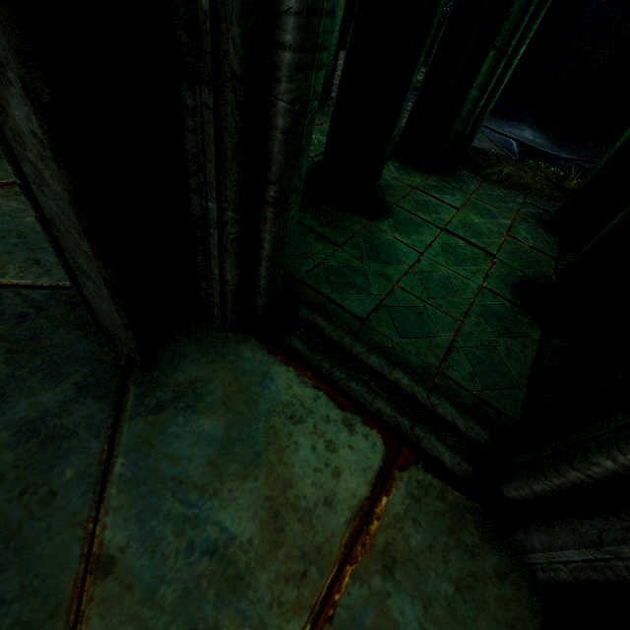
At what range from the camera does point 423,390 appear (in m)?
2.47

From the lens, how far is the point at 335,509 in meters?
1.86

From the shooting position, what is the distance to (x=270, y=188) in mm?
1663

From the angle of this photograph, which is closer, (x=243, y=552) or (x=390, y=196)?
(x=243, y=552)

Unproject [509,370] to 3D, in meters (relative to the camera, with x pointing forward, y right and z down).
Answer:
(3.04, 1.87, 0.54)

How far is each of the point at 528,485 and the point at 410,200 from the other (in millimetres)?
4200

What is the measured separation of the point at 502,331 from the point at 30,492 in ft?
13.1

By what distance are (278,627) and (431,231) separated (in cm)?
440

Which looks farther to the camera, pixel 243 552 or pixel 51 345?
pixel 51 345

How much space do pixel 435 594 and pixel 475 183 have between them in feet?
20.7

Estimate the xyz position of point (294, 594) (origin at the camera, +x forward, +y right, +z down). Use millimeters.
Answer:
(1581, -101, 1401)

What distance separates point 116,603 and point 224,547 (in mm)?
492

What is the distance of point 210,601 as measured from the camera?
150 cm

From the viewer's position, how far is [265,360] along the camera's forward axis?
7.86ft

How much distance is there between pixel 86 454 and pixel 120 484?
0.90 feet

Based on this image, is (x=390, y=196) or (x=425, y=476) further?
(x=390, y=196)

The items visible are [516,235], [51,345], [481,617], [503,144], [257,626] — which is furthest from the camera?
[503,144]

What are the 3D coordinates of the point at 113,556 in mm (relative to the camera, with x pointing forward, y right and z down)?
(1533, -980, 1176)

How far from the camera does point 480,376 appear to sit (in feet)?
9.57

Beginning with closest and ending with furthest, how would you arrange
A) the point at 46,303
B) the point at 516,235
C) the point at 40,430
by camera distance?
the point at 40,430 → the point at 46,303 → the point at 516,235

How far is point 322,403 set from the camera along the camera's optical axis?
2.27m

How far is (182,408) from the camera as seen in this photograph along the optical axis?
205 centimetres

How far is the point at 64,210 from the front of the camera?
54.2 inches
